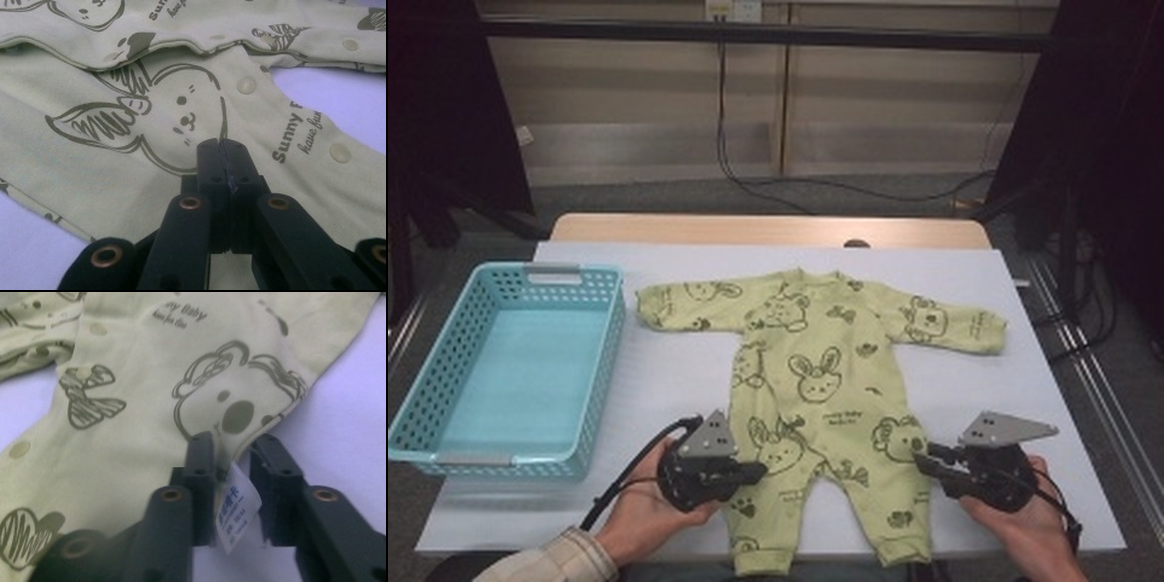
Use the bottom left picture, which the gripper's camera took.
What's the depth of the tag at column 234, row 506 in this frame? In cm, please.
8.2 centimeters.

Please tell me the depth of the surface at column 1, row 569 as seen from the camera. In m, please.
0.106 meters.

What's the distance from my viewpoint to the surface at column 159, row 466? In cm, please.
12.5 centimeters.

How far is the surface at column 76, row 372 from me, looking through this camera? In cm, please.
15.1 centimeters.

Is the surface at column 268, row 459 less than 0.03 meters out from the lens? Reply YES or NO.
NO.

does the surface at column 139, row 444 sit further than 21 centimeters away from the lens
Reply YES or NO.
NO.

